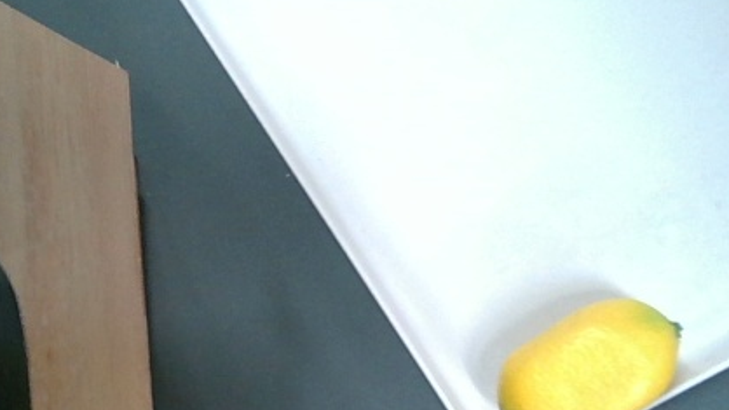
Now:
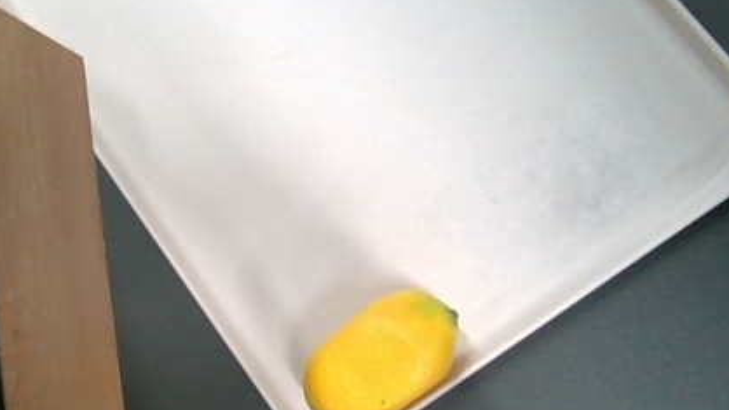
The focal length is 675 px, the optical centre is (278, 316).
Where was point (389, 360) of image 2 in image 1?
[611, 373]
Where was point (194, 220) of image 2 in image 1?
[371, 210]
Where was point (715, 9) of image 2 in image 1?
out of view
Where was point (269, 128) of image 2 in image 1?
[464, 115]
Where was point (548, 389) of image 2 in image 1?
out of view
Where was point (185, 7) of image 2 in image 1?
out of view
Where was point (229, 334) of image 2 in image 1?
[406, 331]
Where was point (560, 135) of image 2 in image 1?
out of view
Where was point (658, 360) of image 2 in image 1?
out of view
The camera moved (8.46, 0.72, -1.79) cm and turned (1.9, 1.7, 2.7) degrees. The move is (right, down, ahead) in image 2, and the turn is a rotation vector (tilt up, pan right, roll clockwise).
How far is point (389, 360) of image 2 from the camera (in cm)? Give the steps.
Same point in image 1: (611, 373)
Lens distortion: small
With the camera's turn undone = (611, 373) rotated by (-1.9, -1.7, -2.7) degrees = (590, 380)
Shift in x = 590 − 389 = 201 px
Pixels from centre = 590 − 278 = 312 px
Depth = (focal length × move right − pixels from centre × move ahead) ÷ shift = (675 × 8.46 − 312 × (-1.79)) ÷ 201 = (5710.5 − (-558.48)) ÷ 201 = 6268.98 ÷ 201 = 31.2 cm
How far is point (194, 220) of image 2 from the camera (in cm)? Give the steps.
Same point in image 1: (371, 210)
Lens distortion: small
With the camera's turn undone = (371, 210) rotated by (-1.9, -1.7, -2.7) degrees = (346, 229)
Shift in x = 346 − 194 = 152 px
Pixels from centre = 346 − 278 = 68 px
Depth = (focal length × move right − pixels from centre × move ahead) ÷ shift = (675 × 8.46 − 68 × (-1.79)) ÷ 152 = (5710.5 − (-121.72)) ÷ 152 = 5832.22 ÷ 152 = 38.4 cm
